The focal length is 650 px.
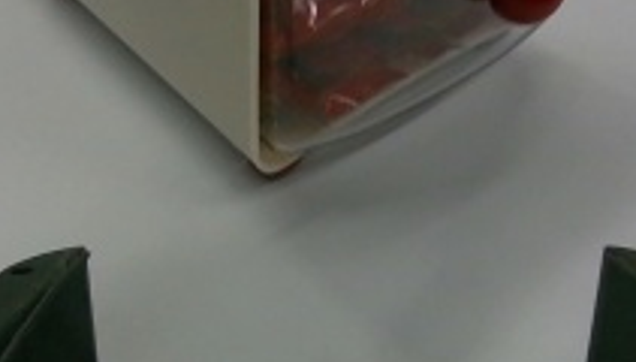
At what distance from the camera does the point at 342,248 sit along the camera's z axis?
0.17 m

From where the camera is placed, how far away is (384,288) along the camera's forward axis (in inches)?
6.45

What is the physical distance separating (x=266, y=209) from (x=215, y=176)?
0.02 meters

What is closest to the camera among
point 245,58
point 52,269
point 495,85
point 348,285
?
point 52,269

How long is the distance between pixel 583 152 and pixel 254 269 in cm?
10.7

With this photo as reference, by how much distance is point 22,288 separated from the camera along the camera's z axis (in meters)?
0.08

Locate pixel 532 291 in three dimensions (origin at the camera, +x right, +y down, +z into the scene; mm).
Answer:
(54, 28, 166)

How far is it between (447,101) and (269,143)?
79 mm

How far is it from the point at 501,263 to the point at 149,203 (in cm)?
9.6

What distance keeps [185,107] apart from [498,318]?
0.11 m

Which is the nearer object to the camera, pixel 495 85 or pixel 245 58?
pixel 245 58

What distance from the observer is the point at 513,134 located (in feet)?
0.67

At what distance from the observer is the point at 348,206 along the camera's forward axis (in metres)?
0.18

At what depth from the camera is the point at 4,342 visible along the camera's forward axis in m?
0.07

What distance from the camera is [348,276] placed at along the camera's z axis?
16.5cm

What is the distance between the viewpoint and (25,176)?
0.18m

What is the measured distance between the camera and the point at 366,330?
155 mm

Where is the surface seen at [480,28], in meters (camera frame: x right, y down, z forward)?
(0.043, -0.041, 0.181)

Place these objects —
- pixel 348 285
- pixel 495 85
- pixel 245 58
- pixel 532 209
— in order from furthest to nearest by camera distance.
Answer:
pixel 495 85, pixel 532 209, pixel 348 285, pixel 245 58

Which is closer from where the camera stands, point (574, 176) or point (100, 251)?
point (100, 251)

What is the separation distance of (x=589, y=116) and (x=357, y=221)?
0.09m

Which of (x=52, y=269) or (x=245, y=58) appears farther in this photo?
(x=245, y=58)

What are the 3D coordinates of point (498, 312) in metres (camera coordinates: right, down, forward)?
(0.044, 0.033, 0.161)
